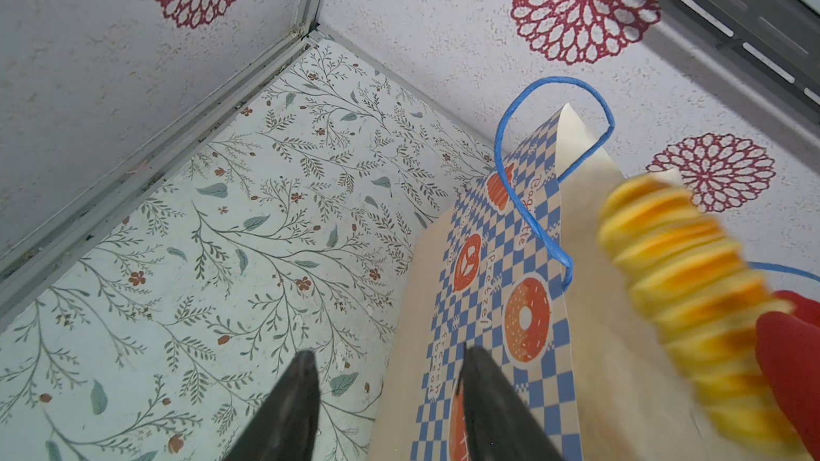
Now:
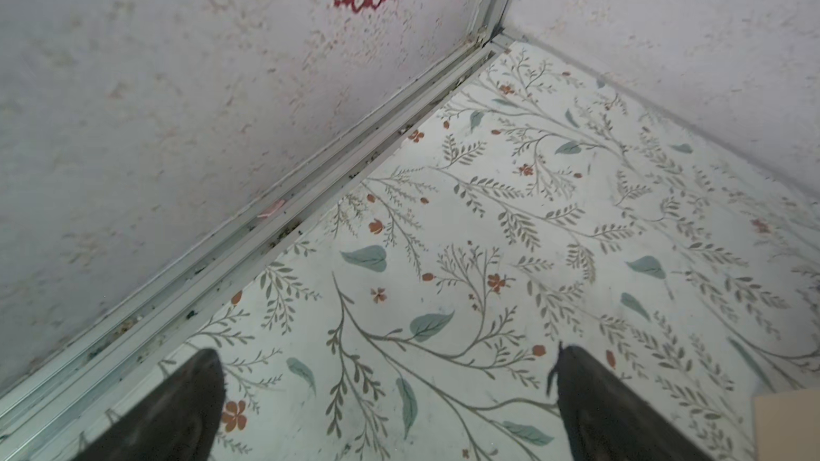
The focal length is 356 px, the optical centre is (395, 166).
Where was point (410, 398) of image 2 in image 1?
[243, 257]
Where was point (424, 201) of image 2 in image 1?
[252, 154]
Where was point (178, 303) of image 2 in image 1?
[77, 232]
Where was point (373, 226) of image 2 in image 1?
[217, 172]
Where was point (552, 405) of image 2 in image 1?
[320, 251]
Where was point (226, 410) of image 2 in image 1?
[131, 276]
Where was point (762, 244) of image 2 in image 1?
[444, 166]
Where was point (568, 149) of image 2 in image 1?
[349, 117]
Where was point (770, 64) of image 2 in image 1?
[460, 67]
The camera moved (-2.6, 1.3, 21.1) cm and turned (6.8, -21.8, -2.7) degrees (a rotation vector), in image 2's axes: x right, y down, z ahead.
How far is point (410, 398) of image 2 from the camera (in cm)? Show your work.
Match in image 1: (243, 257)
Lens distortion: small, but non-square pixels can throw off triangulation
Estimated depth ≈ 20.9 cm
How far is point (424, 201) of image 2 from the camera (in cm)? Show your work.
Match in image 1: (252, 154)
Lens distortion: small
Without the rotation = (252, 154) rotated by (-6.8, 21.8, 2.7) degrees = (394, 193)
Disparity in x = 394 − 424 = -30 px
Pixels from centre = 394 − 395 = -1 px
Depth = (focal length × move right − pixels from centre × move ahead) / disparity = (356 × (-2.6) − (-1) × 21.1) / (-30) = (-925.6 − (-21.1)) / (-30) = -904.5 / (-30) = 30.1 cm
